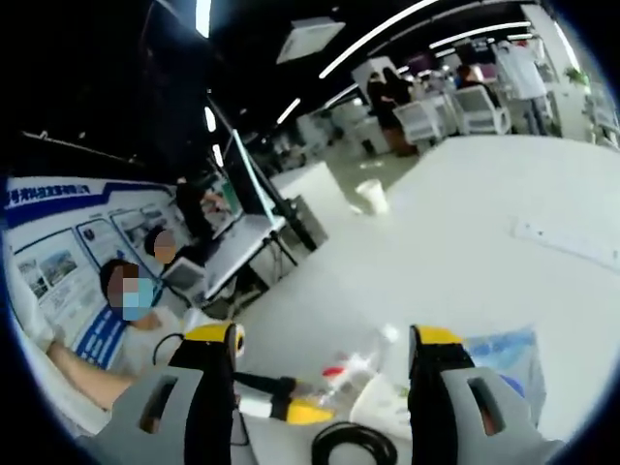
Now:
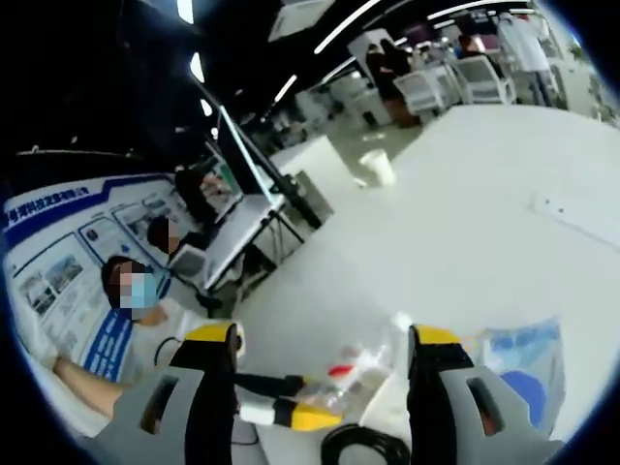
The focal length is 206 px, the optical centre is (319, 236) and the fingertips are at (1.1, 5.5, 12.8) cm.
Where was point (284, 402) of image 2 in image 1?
[281, 397]
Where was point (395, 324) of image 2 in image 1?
[383, 334]
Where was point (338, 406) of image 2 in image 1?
[330, 404]
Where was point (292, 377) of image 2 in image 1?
[286, 379]
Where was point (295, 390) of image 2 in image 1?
[290, 390]
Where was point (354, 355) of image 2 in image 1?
[345, 358]
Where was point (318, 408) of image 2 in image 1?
[311, 404]
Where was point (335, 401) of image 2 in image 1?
[327, 399]
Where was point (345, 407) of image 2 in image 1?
[336, 405]
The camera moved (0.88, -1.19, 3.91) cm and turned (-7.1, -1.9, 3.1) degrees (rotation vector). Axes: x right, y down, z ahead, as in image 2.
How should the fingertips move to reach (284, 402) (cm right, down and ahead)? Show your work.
Same point in image 1: (281, 397)
Lens distortion: too large to triangulate
Depth ≈ 15.4 cm
Right of the camera ≈ -3.6 cm
Down from the camera ≈ 16.7 cm
Offset = (right, down, depth) - fingertips = (-3.6, 16.7, 15.4) - (1.1, 5.5, 12.8) = (-4.7, 11.2, 2.6) cm
Between the fingers? no
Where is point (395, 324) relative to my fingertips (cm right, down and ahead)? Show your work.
Same point in image 1: (383, 334)
Lens distortion: too large to triangulate
Depth ≈ 25.1 cm
Right of the camera ≈ 10.4 cm
Down from the camera ≈ 12.1 cm
Offset = (right, down, depth) - fingertips = (10.4, 12.1, 25.1) - (1.1, 5.5, 12.8) = (9.3, 6.6, 12.3) cm
Between the fingers? no
